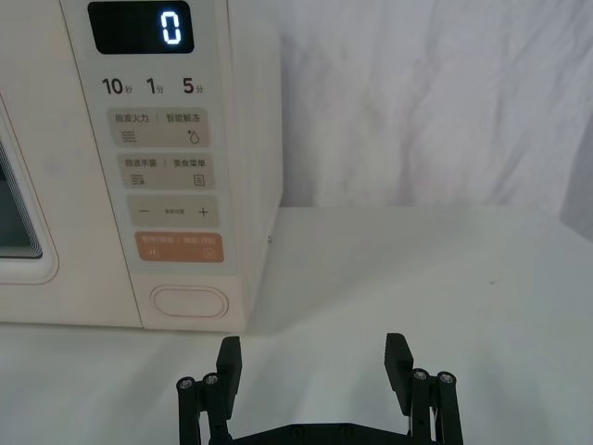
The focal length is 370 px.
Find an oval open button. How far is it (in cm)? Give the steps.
Pixel: (189, 302)
Edges: (151, 300), (227, 303)
Size in the image = sqrt((227 - 151)^2 + (303 - 300)^2) = 76 px
Physical size: about 5.6 cm
Depth = focal length * physical size / size in the image = 370 * 5.6 / 76 = 27.3 cm
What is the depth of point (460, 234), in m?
0.443
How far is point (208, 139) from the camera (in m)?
0.210
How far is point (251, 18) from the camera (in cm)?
24.7
